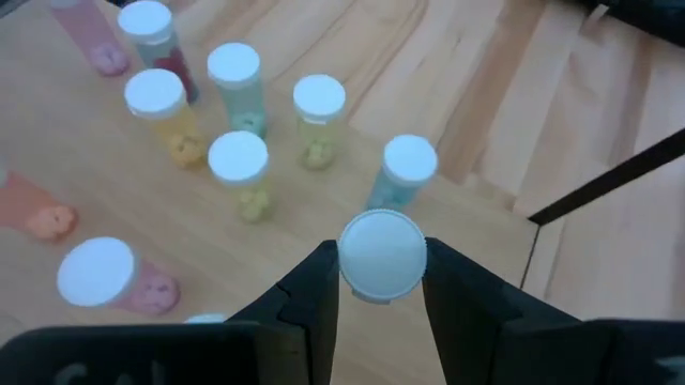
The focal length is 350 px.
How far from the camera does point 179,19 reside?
330 millimetres

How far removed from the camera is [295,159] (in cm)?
23.0

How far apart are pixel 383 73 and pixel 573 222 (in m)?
0.212

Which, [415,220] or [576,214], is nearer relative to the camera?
[415,220]

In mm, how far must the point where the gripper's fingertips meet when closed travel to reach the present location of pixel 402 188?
67

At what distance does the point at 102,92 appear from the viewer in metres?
0.235

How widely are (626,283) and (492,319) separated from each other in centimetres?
28.8

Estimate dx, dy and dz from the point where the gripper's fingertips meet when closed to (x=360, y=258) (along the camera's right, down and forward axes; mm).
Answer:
(-6, -1, -9)

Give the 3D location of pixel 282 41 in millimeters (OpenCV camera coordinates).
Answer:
(-61, -149, 332)

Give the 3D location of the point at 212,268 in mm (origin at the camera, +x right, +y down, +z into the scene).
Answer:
(-75, 41, 195)

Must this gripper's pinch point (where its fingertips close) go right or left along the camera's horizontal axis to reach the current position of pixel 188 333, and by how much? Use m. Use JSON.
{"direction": "left", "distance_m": 0.026}

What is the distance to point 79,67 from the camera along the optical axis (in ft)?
0.790

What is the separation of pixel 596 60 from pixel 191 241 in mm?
438

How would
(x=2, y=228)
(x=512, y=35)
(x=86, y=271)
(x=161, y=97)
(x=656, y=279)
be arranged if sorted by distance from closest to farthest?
(x=86, y=271) → (x=161, y=97) → (x=2, y=228) → (x=656, y=279) → (x=512, y=35)

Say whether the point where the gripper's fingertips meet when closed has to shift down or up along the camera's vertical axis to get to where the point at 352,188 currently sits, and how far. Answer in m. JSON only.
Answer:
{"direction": "up", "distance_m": 0.024}

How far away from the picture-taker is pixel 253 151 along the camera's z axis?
0.521 ft

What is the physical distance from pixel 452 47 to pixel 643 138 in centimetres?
20.6

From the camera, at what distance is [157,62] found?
0.653 ft

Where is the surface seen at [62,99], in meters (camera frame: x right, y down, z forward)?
(-0.189, -0.064, 0.229)

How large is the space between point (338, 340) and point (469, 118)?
23.2 centimetres

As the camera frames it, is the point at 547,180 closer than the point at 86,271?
No

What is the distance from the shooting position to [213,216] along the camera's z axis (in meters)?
0.208

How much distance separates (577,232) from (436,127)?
0.145 m

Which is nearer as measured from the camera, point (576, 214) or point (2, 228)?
point (2, 228)

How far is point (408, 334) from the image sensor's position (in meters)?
0.192

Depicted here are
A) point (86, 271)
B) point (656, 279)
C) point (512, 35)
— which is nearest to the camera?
point (86, 271)

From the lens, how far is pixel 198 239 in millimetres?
202
